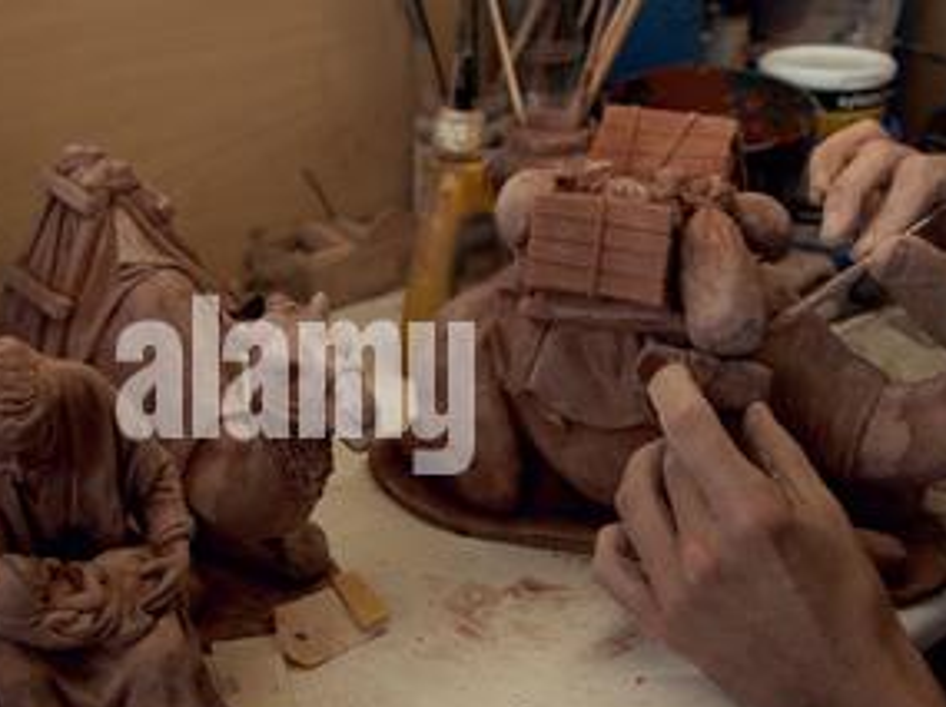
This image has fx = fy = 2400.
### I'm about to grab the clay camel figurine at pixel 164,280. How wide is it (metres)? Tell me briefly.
Roughly 0.12 m.

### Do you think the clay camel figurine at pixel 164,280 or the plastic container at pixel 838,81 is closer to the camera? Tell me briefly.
The nearer one is the clay camel figurine.

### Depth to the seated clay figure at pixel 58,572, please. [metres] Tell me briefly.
Somewhere near 1.11 m.

